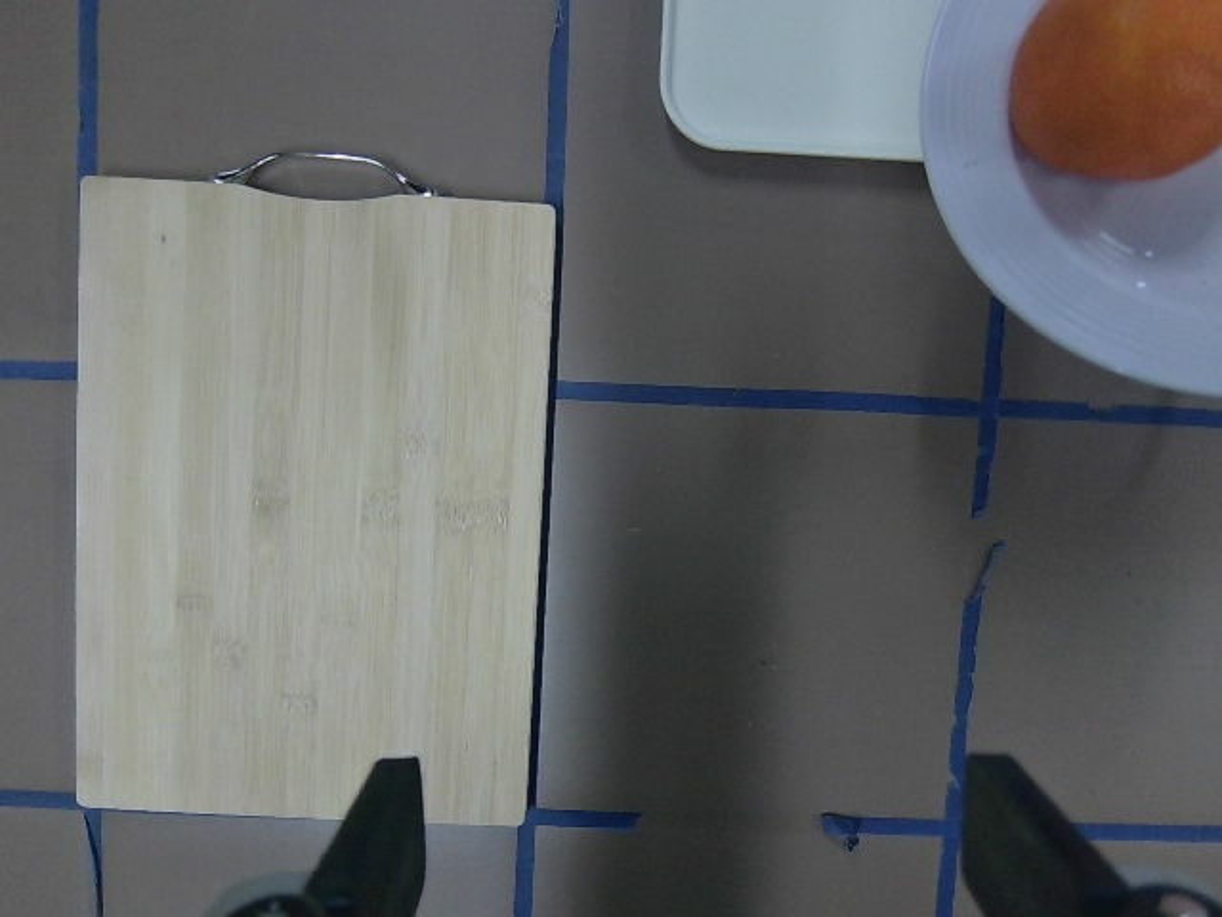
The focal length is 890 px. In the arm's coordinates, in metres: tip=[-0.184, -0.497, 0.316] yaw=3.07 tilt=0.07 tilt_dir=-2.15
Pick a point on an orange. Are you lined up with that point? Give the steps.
Orange: pixel (1117, 77)
Spot straight below the gripper: (623, 539)
Offset right in the image ≈ 0.173 m
Offset up in the image ≈ 0.183 m
Image right, in the arm's axes = (cos(yaw), sin(yaw)) = (cos(3.07), sin(3.07)) = (-0.997, 0.072)
Image up, in the arm's axes = (-sin(yaw), cos(yaw)) = (-0.072, -0.997)
Move = offset right * image right + offset up * image up = 0.173 * (-0.997, 0.072) + 0.183 * (-0.072, -0.997) = (-0.186, -0.170) m
Target = tip + move = (-0.184, -0.497) + (-0.186, -0.170) = (-0.370, -0.667) m
Distance to move = sqrt((-0.186)^2 + (-0.170)^2) = 0.252 m
Lined up (within 0.02 m)? 0.252 >= 0.02, so no
